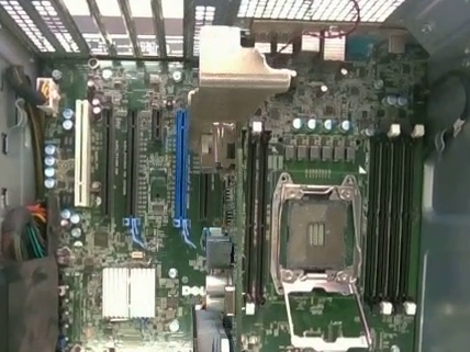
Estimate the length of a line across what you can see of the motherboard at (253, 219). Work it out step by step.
True size: about 30.4 cm
Opposite edges: (60, 219), (418, 219)
Size in the image = 418 - 60 = 358 px
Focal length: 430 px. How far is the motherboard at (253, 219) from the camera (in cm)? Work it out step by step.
Distance = focal length * true size / size in the image = 430 * 30.4 / 358 = 36.5 cm
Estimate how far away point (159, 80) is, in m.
0.360
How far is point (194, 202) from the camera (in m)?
0.364
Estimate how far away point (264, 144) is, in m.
0.362
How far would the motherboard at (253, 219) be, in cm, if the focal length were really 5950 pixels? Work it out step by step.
Distance = focal length * true size / size in the image = 5950 * 30.4 / 358 = 505.3 cm
